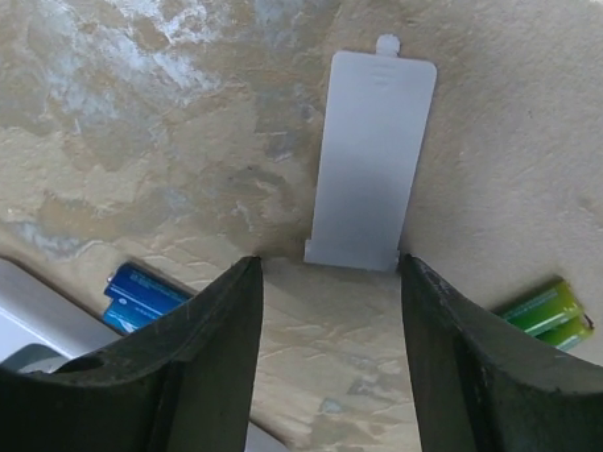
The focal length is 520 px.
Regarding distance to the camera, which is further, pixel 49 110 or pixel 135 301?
pixel 135 301

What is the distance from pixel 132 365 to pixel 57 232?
95 mm

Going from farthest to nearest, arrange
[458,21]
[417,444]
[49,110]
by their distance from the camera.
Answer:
[417,444]
[49,110]
[458,21]

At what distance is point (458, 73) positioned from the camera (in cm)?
11.6

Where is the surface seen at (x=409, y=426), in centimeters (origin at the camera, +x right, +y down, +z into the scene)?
(4.0, 7.5, 19.4)

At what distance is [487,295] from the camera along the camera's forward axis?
0.504 ft

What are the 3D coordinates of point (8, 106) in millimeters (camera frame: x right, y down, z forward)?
(-73, -30, 133)

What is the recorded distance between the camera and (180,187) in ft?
0.465

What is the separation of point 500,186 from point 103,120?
0.103m

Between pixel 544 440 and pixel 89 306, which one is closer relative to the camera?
pixel 544 440

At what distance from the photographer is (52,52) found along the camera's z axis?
0.404 ft

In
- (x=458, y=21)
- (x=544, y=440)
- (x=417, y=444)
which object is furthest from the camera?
(x=417, y=444)

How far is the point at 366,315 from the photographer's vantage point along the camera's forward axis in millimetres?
163

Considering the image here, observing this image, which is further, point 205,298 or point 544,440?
point 205,298

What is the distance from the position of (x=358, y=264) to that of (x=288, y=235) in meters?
0.022

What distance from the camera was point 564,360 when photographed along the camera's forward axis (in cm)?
7.4

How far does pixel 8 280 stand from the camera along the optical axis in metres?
0.156

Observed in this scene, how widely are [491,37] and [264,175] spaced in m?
0.065

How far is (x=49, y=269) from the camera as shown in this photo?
16.4 cm

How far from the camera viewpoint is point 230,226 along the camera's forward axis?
0.147 meters

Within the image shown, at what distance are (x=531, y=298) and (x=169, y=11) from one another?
0.412 ft

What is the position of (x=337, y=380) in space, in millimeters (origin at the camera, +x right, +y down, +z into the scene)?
(13, 54, 182)

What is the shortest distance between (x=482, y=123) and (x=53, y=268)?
132 mm
